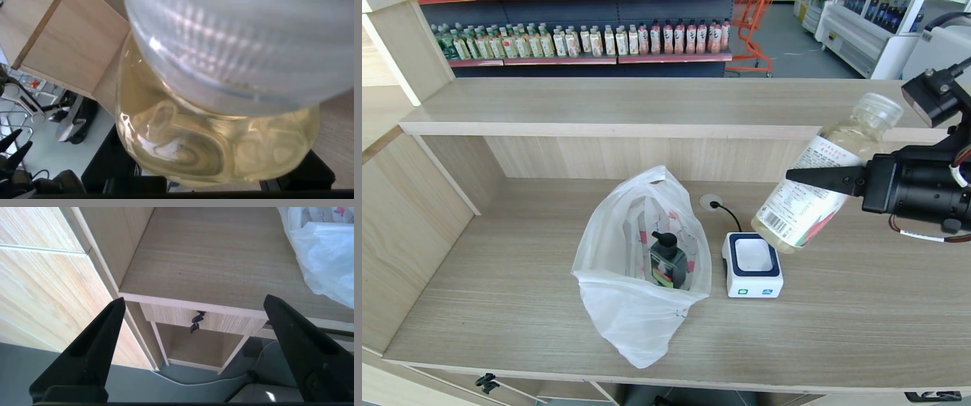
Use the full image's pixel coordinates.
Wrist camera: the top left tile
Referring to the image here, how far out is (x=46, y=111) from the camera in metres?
1.697

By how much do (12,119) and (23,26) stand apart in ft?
10.180

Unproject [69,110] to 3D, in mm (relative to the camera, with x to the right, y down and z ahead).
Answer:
(-1035, 109, 1740)

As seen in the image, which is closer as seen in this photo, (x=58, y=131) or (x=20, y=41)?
(x=20, y=41)

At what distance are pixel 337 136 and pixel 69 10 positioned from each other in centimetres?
75.2

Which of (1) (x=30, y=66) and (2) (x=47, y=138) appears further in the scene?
(2) (x=47, y=138)

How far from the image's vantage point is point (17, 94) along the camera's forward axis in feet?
4.756

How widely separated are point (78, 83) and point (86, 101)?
1176mm

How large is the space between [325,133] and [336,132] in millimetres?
14

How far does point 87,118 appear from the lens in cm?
176.9

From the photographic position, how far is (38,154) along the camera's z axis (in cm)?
219.6

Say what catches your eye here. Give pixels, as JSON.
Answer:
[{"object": "bottle", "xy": [222, 110]}]

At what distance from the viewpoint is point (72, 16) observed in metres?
0.583

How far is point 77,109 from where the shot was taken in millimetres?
1685

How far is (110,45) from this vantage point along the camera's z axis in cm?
70.1

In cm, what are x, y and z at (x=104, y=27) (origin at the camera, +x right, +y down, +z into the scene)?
(-26.5, -26.4, 66.0)

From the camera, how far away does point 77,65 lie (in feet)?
2.139

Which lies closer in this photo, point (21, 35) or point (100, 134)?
point (21, 35)
